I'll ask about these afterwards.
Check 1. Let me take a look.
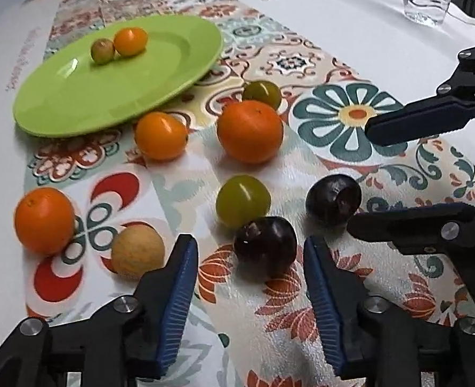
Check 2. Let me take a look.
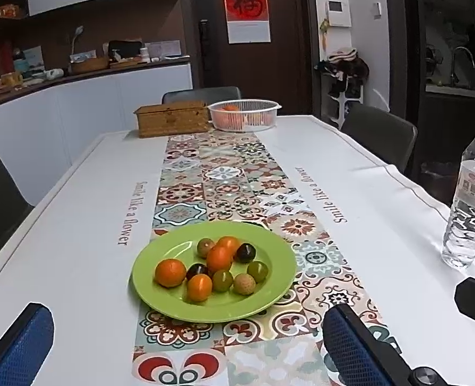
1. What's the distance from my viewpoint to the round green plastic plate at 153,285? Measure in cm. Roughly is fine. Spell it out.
Thirty-nine centimetres.
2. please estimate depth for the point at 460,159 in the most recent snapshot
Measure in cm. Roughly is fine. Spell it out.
Two hundred ten centimetres.
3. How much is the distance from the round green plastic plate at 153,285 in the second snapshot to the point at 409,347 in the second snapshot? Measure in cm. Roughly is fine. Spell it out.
Thirty-two centimetres.
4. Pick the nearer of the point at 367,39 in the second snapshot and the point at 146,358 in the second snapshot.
The point at 146,358 in the second snapshot.
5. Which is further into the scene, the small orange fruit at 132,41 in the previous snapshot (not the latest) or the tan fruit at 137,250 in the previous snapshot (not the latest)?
The small orange fruit.
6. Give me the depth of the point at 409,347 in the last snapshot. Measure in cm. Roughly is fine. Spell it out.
Thirty centimetres.
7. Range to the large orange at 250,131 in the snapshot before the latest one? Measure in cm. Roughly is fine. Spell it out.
Eighteen centimetres.
